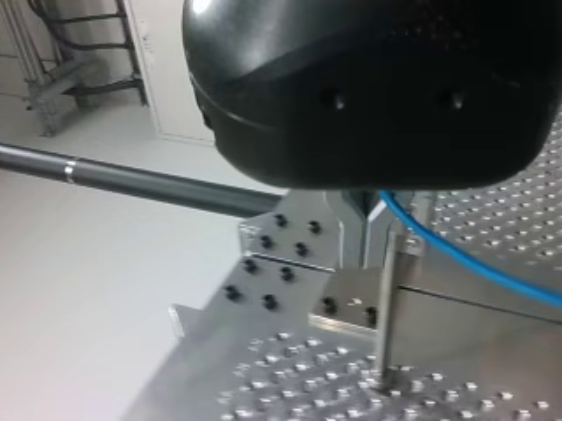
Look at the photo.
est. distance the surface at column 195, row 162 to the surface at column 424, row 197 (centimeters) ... 148.2
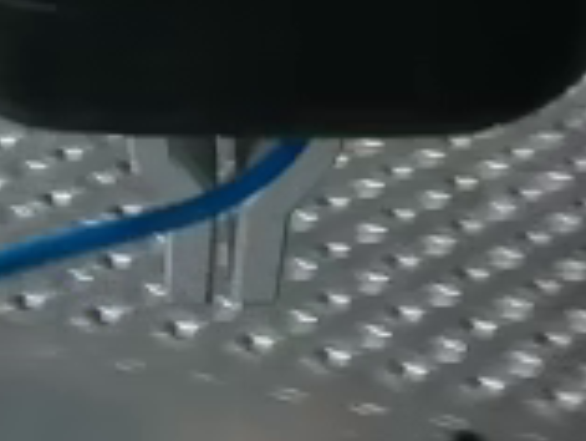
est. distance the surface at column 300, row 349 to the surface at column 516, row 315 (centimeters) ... 6.7
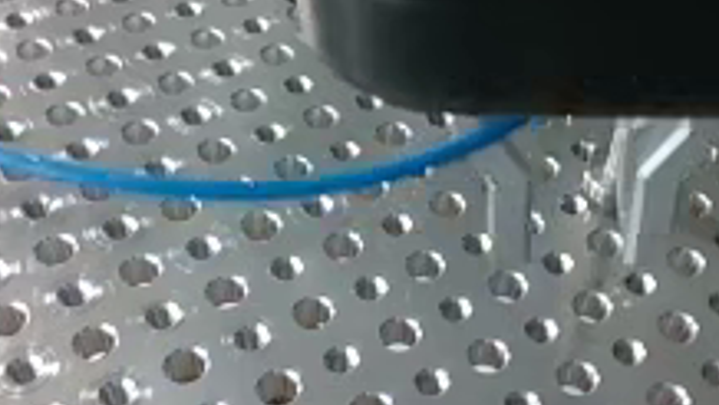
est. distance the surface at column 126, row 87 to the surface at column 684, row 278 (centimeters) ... 15.2
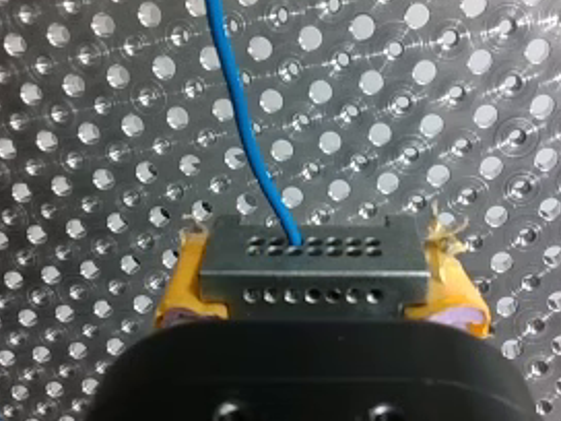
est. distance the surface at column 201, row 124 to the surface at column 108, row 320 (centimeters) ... 10.7
